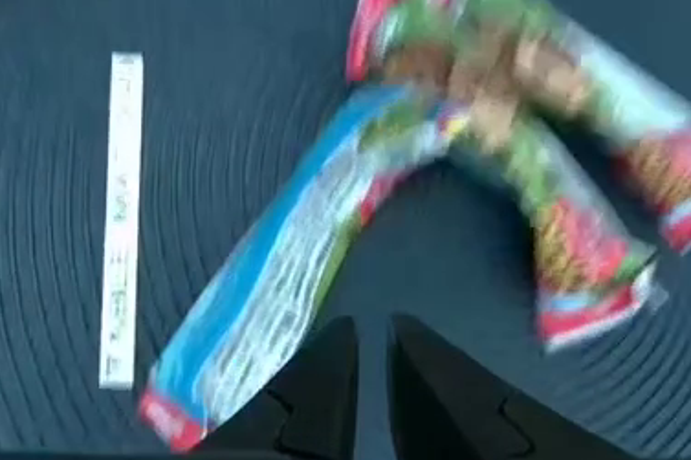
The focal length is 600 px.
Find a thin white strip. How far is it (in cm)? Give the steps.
Pixel: (123, 167)
Opposite edges: (116, 387), (126, 55)
Size in pixels = sqrt((126 - 116)**2 + (387 - 55)**2) = 332 px
Physical size ~ 9.9 cm
Distance = focal length * physical size / size in pixels = 600 * 9.9 / 332 = 17.9 cm
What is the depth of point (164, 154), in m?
0.180
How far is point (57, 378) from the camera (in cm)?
16.2
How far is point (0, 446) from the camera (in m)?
0.155
